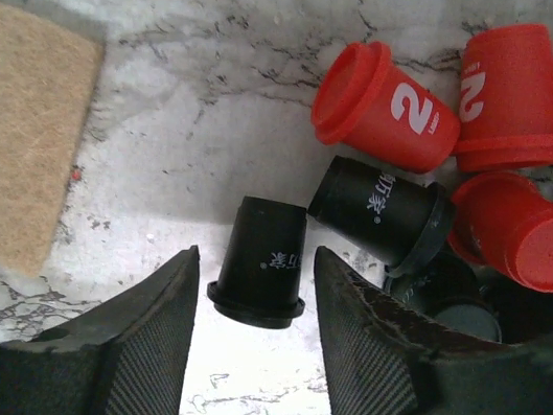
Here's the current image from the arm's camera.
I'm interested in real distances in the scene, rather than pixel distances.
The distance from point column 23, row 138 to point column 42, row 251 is 5cm.
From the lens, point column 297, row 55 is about 15cm away.
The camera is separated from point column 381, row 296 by 10cm.
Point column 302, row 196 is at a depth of 16cm.
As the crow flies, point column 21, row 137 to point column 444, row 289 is 16cm.
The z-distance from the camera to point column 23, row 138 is 15cm.
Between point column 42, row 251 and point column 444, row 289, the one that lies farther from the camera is point column 42, row 251.
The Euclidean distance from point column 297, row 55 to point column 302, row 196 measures 5cm.
